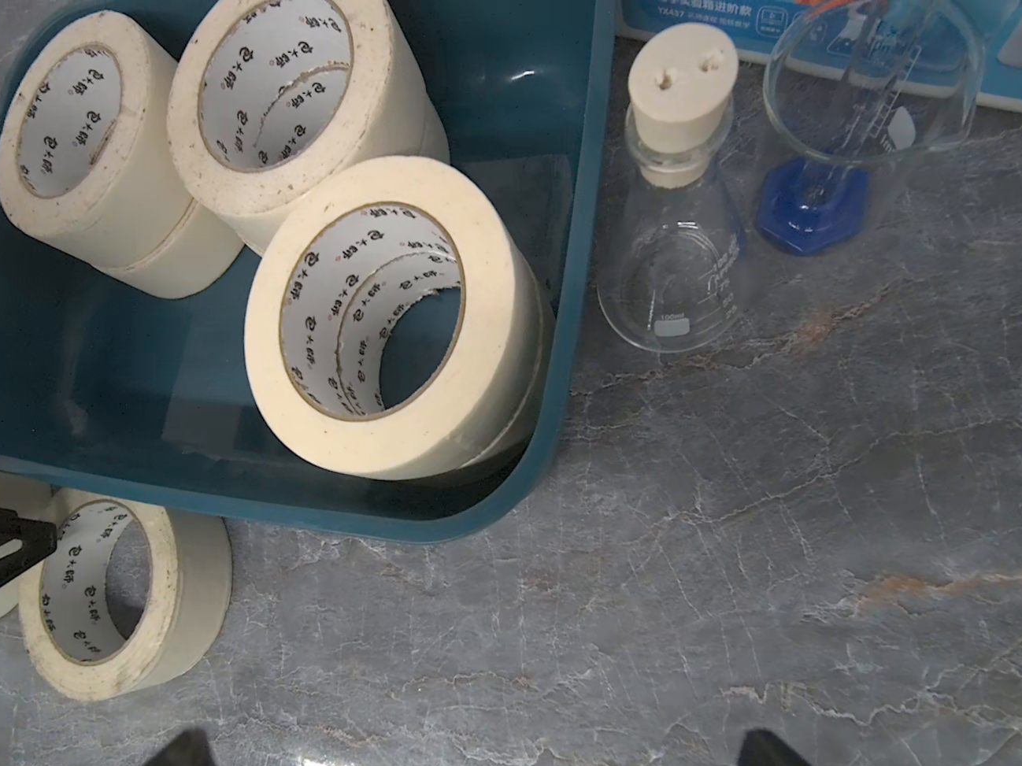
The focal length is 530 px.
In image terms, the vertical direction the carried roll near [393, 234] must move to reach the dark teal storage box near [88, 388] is down.
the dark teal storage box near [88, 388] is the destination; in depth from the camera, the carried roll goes farther
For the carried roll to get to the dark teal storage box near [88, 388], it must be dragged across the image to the left.
